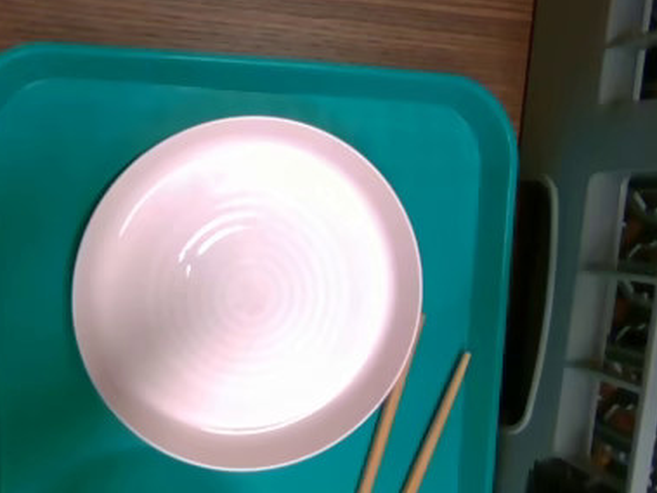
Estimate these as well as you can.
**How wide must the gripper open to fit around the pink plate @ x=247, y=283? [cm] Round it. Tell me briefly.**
About 19 cm across.

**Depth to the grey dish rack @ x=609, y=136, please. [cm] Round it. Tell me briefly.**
About 29 cm.

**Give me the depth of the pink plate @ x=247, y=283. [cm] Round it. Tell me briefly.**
Roughly 31 cm from the viewpoint.

